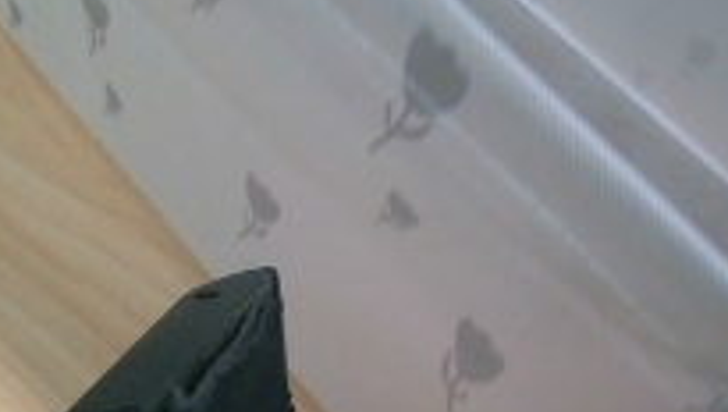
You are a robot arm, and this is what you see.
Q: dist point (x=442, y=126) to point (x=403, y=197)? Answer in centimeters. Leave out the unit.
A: 3.0
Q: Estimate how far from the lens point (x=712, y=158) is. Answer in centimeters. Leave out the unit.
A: 43.0
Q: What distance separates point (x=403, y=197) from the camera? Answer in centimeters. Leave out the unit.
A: 19.8
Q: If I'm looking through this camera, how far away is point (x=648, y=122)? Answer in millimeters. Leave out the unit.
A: 442
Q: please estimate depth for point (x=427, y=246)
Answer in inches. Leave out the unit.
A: 7.9
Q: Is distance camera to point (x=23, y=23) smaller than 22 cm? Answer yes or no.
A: No
